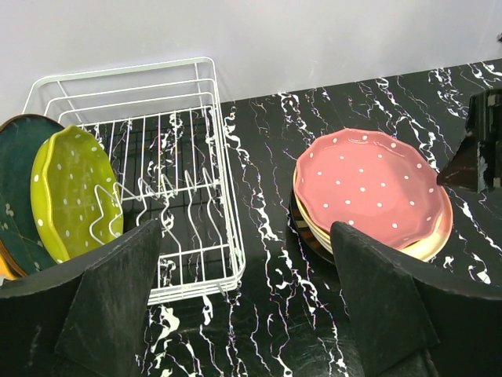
<question>With columns numbered from the right edge, is the column shift that would bring the dark green plate at (23, 133) to the centre negative or positive?</question>
<answer>negative</answer>
<question>If the camera turned away from the yellow-green dotted plate at (72, 165) by mistake, from which edge of the view would the yellow-green dotted plate at (72, 165) leave, left or right?</question>
<answer>left</answer>
